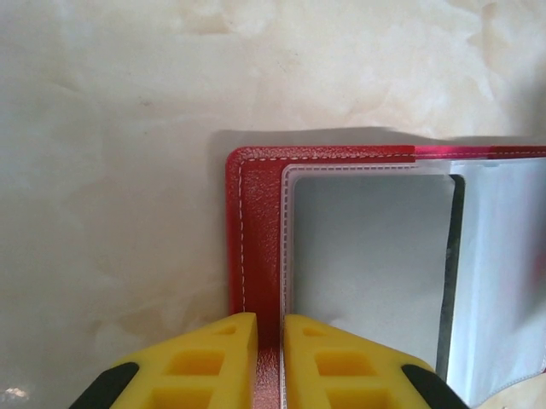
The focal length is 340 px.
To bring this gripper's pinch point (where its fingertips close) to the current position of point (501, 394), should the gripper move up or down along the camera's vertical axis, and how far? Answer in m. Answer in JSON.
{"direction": "down", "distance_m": 0.049}

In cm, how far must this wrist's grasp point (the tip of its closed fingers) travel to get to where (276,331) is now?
0.2

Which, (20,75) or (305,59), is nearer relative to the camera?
(20,75)

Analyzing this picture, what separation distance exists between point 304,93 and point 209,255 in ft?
0.171

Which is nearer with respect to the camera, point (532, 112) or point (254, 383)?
point (254, 383)

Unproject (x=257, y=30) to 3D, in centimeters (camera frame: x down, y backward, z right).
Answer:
(-4.6, -8.7, -0.3)

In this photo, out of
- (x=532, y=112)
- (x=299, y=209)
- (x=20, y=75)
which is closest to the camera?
(x=20, y=75)

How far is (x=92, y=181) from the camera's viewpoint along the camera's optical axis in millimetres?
77

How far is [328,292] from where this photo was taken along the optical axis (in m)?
0.099

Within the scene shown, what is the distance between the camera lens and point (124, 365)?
0.062 meters

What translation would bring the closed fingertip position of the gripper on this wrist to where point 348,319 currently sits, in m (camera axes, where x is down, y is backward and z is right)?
(0.000, -0.010, 0.024)

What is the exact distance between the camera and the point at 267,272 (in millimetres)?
91

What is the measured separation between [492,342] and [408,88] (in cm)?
10.6

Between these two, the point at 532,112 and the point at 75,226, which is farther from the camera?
the point at 532,112

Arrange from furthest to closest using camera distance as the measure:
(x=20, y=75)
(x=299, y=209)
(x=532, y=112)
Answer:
(x=532, y=112) > (x=299, y=209) > (x=20, y=75)

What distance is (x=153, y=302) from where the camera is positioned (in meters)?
0.085

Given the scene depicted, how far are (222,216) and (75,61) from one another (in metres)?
0.048

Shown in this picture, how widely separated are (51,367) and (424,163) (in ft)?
0.386

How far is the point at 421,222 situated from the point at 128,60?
9.8 centimetres

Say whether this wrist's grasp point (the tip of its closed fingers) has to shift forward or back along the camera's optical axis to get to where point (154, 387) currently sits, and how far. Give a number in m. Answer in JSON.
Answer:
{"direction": "back", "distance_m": 0.037}

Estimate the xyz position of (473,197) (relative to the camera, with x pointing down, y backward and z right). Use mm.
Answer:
(-4, -118, 73)

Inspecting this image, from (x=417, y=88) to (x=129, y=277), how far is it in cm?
10.5

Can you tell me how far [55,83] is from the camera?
2.82 inches

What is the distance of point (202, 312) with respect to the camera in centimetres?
9.1

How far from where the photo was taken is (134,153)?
3.12 inches

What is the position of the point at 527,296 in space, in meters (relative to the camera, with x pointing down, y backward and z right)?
(0.037, -0.138, 0.109)

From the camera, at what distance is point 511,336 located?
0.137m
